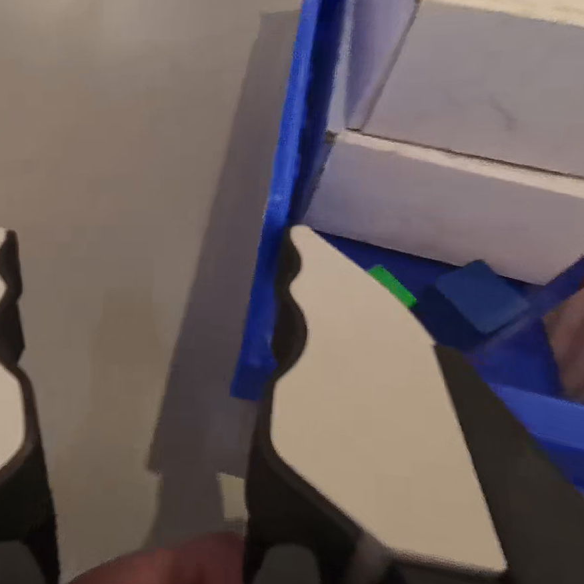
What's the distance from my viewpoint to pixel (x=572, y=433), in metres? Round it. Roughly 0.18 metres.
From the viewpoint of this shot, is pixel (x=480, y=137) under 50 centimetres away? Yep.
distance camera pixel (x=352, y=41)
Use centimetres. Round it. Roughly 24 centimetres.
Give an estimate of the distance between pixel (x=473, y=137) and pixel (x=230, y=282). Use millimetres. Roughly 103 millimetres.
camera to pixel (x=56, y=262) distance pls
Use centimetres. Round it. Roughly 21 centimetres.
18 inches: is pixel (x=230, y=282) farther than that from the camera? Nope.
